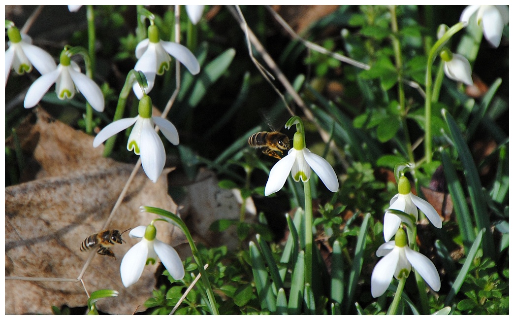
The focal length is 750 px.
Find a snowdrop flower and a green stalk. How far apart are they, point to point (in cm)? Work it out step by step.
Snowdrop flower: pixel (143, 137), depth ≈ 21.1 cm
Green stalk: pixel (400, 78), depth ≈ 26.4 cm
Difference in the image plane ≈ 8.5 cm
Depth difference = 26.4 - 21.1 = 5.3 cm
Distance = √(difference in the image plane² + depth difference²) = √(8.5² + 5.3²) = 10.0 cm
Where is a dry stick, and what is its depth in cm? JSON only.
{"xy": [157, 130], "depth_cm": 25.8}
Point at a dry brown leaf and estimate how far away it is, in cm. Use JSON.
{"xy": [73, 220], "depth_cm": 24.9}
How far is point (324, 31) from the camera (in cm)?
33.2
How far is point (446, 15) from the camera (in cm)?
31.7
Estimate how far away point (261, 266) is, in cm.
22.1
